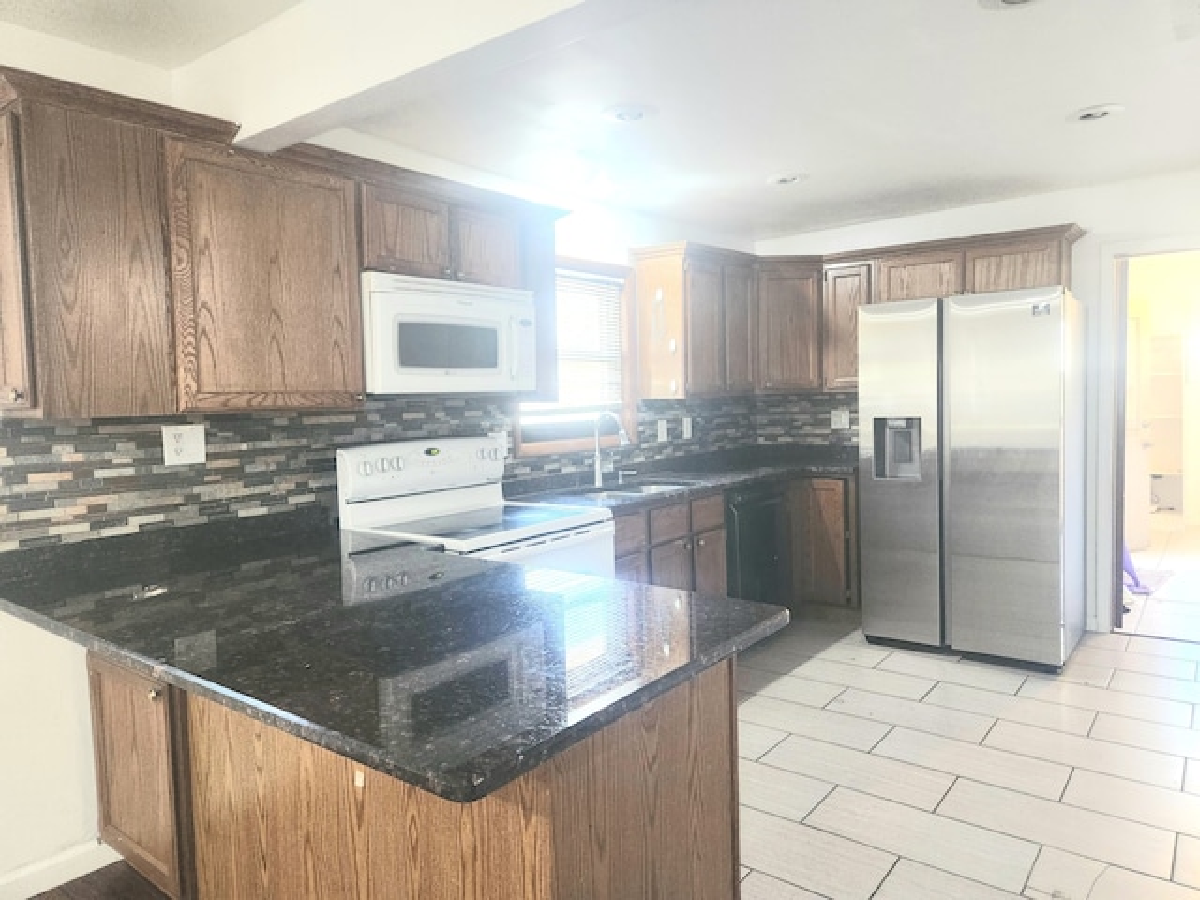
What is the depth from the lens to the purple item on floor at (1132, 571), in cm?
521.5
